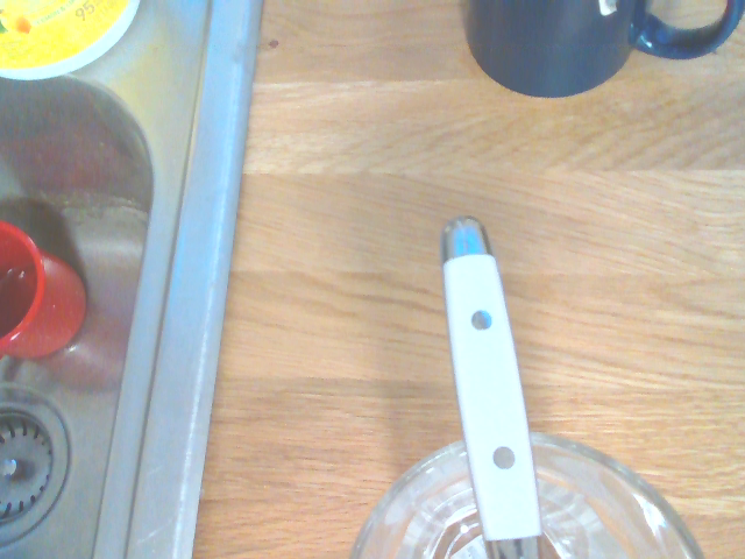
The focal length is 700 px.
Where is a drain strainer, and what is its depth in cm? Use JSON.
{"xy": [25, 439], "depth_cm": 52.6}
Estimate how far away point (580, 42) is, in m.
0.302
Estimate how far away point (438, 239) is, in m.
0.322
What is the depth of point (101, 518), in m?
0.294
